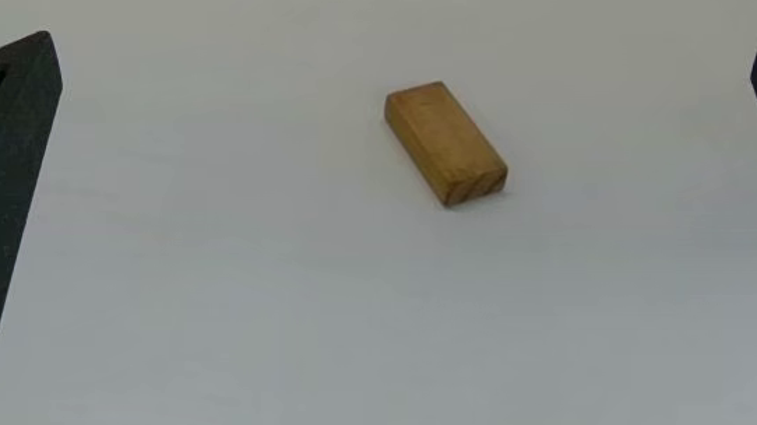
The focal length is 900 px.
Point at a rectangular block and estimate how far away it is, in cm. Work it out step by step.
Location: (458, 161)
Endpoints: (415, 162), (473, 123)
Span in the image = sqrt((473 - 415)^2 + (162 - 123)^2) = 70 px
True span: about 3.0 cm
Depth = focal length * true span / span in the image = 900 * 3.0 / 70 = 38.6 cm
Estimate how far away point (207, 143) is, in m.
0.386
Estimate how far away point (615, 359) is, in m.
0.309
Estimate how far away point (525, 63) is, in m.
0.439
